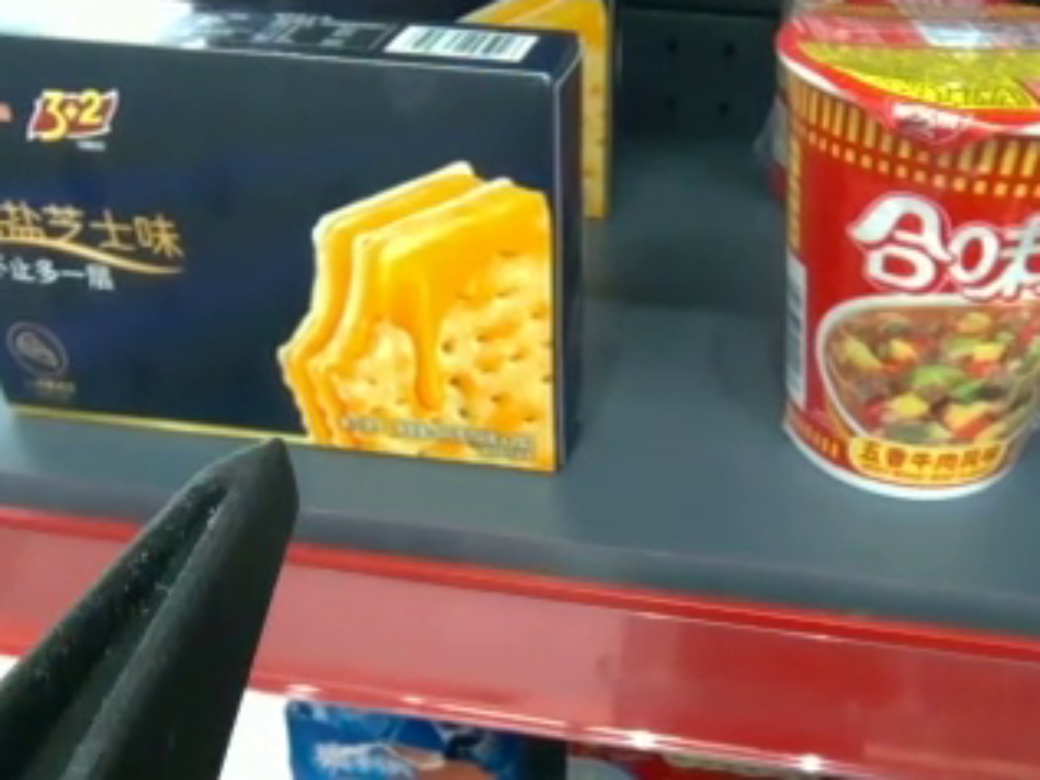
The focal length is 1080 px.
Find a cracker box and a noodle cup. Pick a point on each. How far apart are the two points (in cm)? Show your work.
Cracker box: pixel (251, 195), depth ≈ 30.9 cm
Noodle cup: pixel (992, 116), depth ≈ 24.9 cm
Gap in the image plane ≈ 19.4 cm
Depth gap = 30.9 − 24.9 = 6.0 cm
Straight-line distance = √(gap in the image plane² + depth gap²) = √(19.4² + 6.0²) = 20.3 cm
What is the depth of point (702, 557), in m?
0.311
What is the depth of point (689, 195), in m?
0.485
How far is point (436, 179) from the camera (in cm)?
29.5
